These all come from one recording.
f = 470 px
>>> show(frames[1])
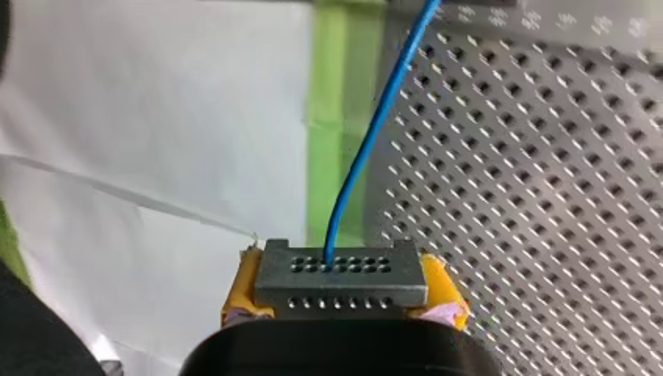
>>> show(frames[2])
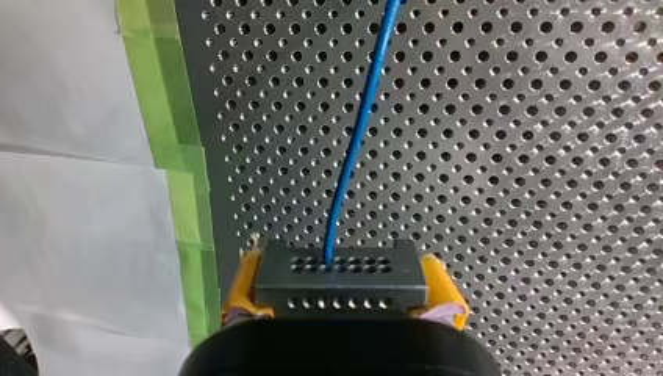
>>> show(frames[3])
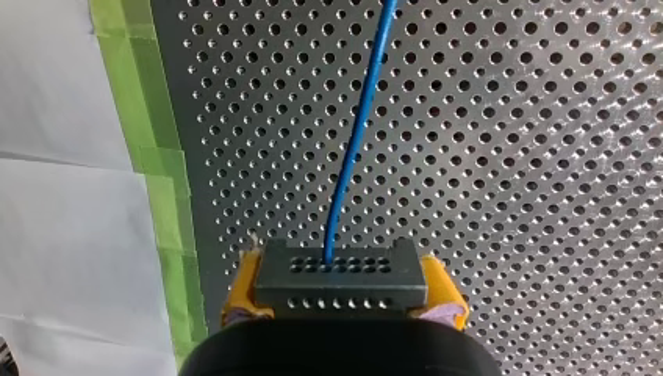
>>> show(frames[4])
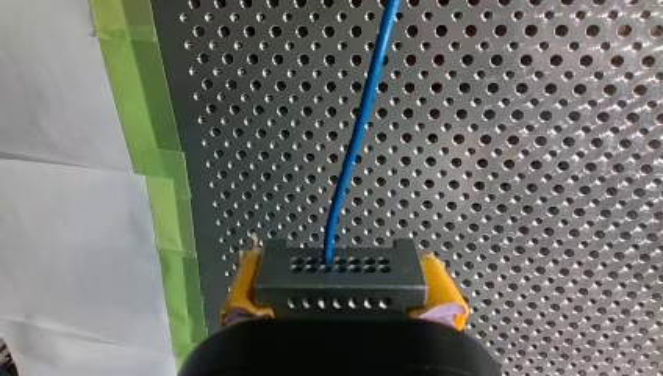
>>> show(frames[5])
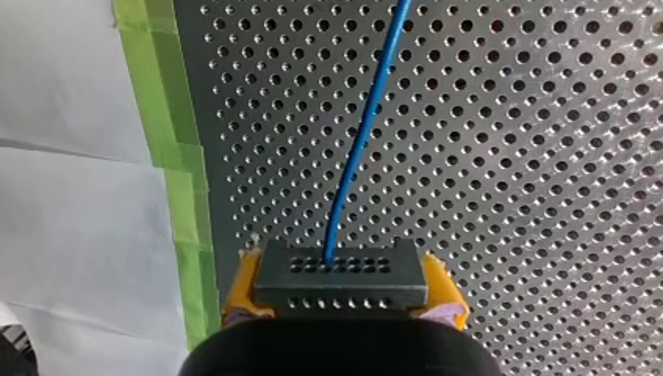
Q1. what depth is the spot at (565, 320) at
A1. Approximately 43.2 centimeters

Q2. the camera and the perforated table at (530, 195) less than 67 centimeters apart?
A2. Yes

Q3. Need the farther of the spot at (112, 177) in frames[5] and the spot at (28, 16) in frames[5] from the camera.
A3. The spot at (112, 177) in frames[5]

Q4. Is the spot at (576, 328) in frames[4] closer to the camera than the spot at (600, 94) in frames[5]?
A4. No

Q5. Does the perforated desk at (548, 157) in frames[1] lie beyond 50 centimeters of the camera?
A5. No

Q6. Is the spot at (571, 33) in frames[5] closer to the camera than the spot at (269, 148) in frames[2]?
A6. Yes

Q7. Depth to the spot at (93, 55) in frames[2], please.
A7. Approximately 39.9 centimeters

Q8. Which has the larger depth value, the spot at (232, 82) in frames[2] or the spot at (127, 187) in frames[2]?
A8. The spot at (127, 187) in frames[2]

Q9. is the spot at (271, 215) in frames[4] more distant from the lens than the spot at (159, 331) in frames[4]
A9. No

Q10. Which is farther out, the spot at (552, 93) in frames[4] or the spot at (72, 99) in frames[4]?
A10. The spot at (72, 99) in frames[4]

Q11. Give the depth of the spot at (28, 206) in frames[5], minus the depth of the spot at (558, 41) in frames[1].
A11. 20.9 centimeters

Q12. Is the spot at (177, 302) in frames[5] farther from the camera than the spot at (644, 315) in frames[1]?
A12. Yes

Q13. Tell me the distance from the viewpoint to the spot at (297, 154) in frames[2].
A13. Approximately 41.0 centimeters

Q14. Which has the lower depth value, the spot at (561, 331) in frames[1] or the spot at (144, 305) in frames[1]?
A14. The spot at (561, 331) in frames[1]

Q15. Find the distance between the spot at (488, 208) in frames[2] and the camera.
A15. Approximately 40.4 centimeters

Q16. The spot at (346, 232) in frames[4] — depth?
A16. Approximately 42.9 centimeters

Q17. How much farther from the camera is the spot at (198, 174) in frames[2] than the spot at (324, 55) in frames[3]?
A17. 8.4 centimeters

